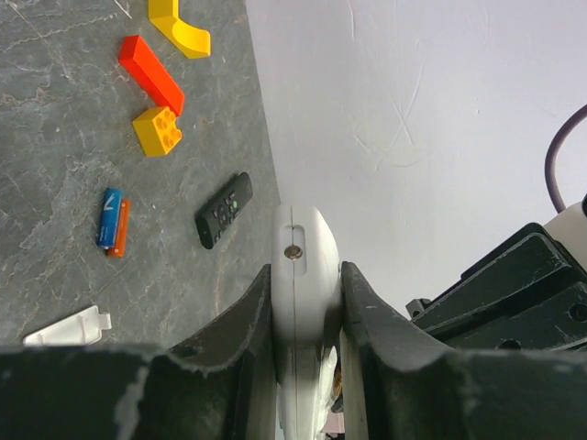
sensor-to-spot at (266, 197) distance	67.2 cm
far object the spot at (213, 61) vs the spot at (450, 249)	The spot at (450, 249)
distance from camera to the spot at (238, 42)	58.6 cm
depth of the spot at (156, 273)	34.7 cm
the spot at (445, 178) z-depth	71.9 cm
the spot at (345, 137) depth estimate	72.3 cm
